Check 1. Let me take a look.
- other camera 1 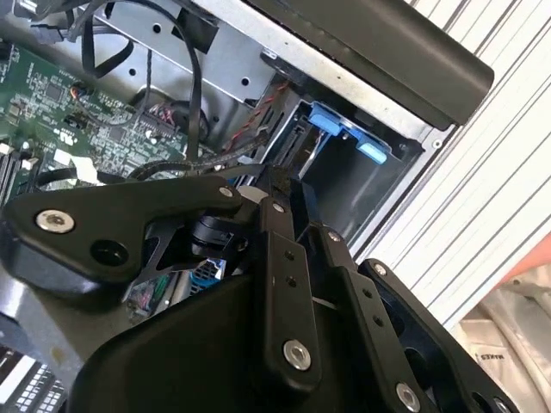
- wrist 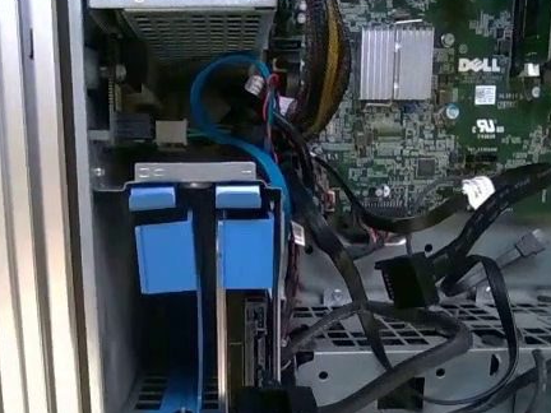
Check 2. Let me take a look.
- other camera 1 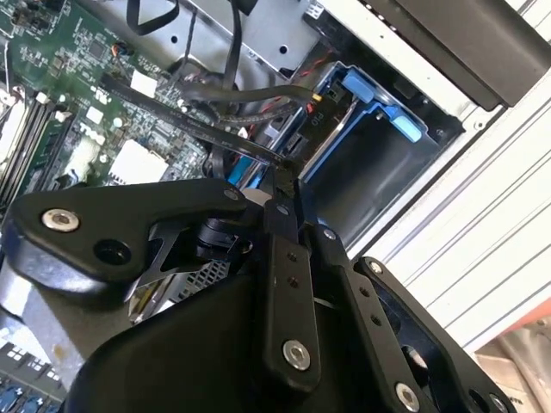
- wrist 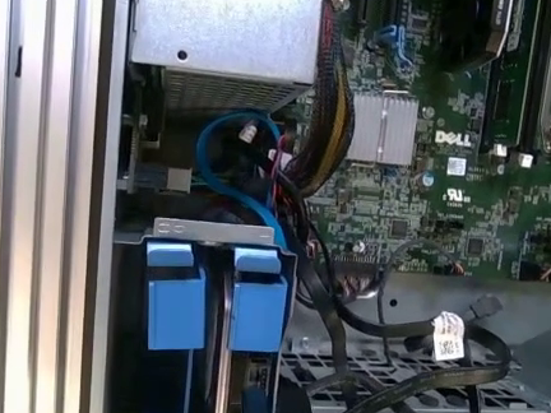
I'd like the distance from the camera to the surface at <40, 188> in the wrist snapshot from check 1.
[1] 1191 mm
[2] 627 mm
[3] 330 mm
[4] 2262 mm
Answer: [3]
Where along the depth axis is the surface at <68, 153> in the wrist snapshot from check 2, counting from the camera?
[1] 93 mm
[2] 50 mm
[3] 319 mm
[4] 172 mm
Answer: [3]
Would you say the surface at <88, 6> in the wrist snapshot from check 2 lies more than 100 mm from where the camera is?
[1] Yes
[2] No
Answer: [1]
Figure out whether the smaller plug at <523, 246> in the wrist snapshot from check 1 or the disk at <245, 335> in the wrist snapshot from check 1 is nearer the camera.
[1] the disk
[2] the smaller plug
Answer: [1]
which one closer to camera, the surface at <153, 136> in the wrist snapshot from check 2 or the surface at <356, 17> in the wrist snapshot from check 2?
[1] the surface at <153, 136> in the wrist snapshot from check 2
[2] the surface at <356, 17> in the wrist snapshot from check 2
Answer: [1]
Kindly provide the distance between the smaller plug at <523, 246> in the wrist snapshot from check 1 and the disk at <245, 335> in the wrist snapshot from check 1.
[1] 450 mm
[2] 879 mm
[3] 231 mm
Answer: [3]
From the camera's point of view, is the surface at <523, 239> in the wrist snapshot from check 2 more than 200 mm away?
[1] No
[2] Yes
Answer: [2]
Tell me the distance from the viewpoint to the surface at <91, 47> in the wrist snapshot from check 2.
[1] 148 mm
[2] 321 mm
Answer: [2]
